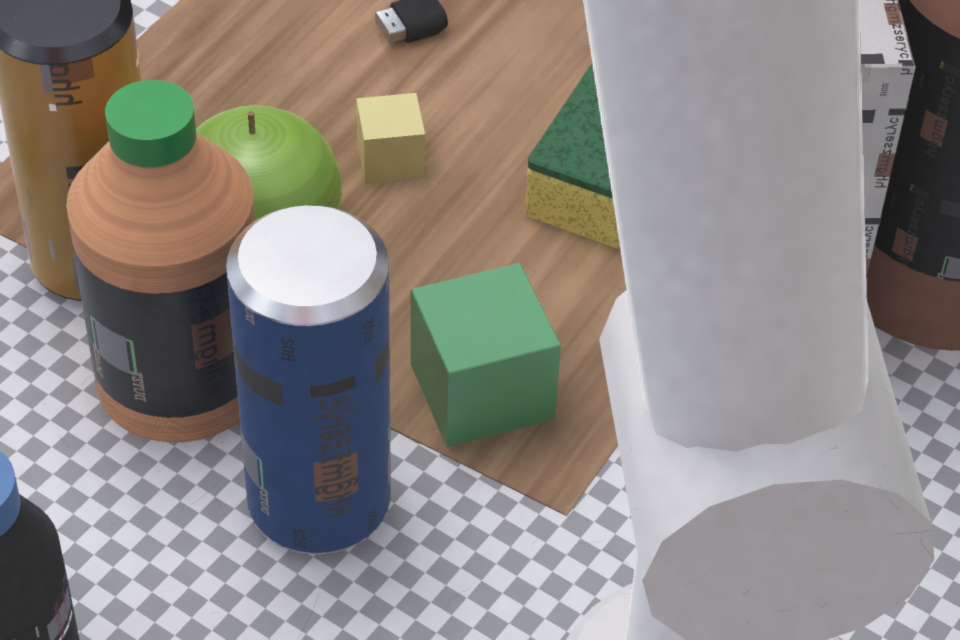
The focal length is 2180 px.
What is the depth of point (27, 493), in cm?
81.0
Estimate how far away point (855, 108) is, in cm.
50.4
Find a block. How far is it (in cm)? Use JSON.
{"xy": [484, 354], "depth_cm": 80.1}
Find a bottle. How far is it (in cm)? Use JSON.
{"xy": [159, 266], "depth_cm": 75.3}
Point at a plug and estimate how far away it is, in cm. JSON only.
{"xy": [411, 20], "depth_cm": 97.3}
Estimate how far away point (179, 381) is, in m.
0.800
